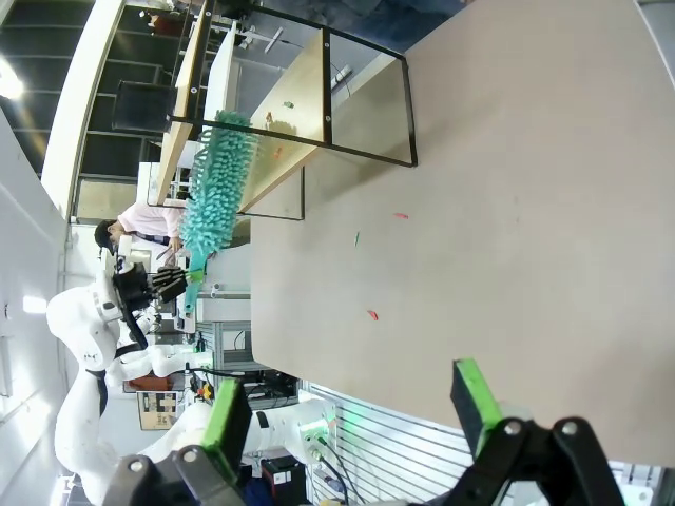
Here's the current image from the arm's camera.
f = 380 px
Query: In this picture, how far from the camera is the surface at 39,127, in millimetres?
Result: ~4020 millimetres
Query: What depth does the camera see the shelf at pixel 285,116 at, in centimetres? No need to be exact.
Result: ~60 centimetres
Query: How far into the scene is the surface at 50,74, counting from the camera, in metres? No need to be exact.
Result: ~4.00 metres
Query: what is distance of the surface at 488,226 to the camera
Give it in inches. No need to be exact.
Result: ~17 inches
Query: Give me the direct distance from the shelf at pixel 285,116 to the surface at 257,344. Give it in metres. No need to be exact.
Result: ~0.77 metres
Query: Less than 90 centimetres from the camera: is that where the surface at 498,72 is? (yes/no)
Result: yes
